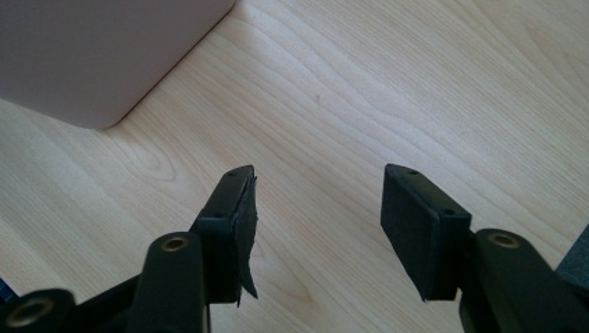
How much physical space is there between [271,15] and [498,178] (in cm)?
18.6

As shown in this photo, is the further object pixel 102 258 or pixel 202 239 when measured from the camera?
pixel 102 258

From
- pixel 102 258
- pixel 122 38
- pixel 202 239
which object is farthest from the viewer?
pixel 102 258

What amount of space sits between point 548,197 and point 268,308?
18.6 centimetres

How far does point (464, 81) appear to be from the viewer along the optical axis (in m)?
0.201

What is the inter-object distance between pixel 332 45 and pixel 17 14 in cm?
16.3

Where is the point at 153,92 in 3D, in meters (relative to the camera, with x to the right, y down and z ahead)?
(-0.096, -0.051, 0.205)

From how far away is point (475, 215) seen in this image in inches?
7.36

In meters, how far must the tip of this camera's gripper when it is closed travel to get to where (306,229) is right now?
0.082

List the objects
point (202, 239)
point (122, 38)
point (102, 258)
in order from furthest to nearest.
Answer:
point (102, 258) > point (122, 38) > point (202, 239)

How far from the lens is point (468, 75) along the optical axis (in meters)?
0.202

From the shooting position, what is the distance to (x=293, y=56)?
20.7 cm

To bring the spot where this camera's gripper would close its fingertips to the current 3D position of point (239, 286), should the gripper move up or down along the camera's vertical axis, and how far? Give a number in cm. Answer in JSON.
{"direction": "down", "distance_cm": 2.4}

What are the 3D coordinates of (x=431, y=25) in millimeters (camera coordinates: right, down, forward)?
(95, -98, 208)

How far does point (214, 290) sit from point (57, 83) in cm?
13.7

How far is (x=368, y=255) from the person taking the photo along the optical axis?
0.184 metres

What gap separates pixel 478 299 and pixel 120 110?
0.674 ft

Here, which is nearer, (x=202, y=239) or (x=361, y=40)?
(x=202, y=239)

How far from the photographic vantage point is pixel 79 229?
192 mm

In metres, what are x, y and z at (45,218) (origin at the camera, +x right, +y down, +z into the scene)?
(-0.161, 0.034, 0.194)

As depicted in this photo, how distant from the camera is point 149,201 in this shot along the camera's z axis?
193 millimetres

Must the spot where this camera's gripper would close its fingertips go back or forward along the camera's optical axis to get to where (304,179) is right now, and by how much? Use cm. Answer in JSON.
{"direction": "forward", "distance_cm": 8.0}

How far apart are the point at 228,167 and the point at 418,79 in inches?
5.48

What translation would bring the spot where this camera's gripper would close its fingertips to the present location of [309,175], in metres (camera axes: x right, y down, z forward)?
(0.001, -0.001, 0.081)

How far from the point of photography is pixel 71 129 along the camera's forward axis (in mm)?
202

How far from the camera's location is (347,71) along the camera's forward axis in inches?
8.02
